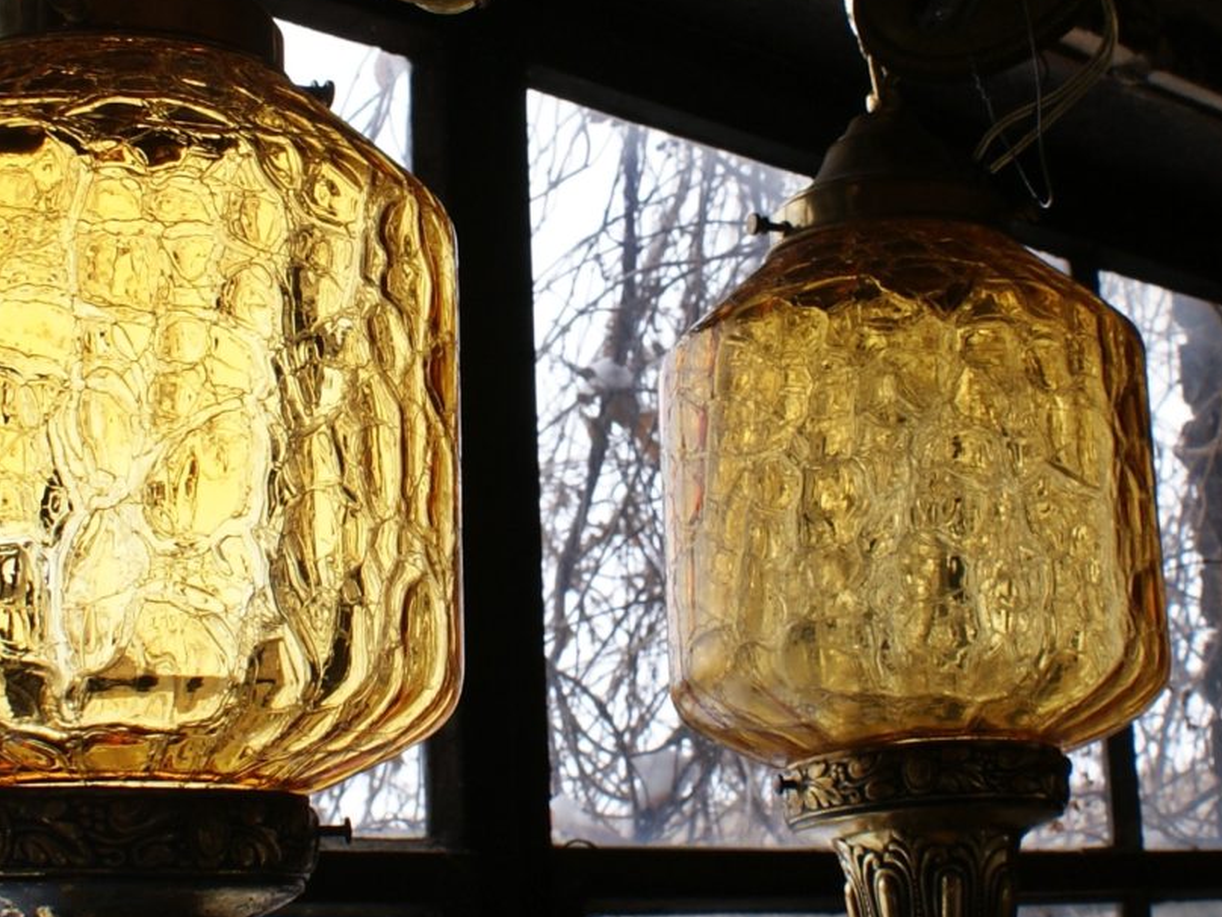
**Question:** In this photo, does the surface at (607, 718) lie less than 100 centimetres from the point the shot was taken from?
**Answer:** Nope.

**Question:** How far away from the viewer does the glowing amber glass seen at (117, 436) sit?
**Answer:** Around 97 centimetres.

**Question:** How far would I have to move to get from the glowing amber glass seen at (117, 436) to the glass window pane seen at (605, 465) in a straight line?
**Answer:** About 101 centimetres.

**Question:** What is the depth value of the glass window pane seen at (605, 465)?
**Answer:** It's roughly 197 centimetres from the lens.

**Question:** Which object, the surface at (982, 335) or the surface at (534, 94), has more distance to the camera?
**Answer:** My answer is the surface at (534, 94).

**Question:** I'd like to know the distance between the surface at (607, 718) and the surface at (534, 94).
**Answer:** About 38 centimetres apart.

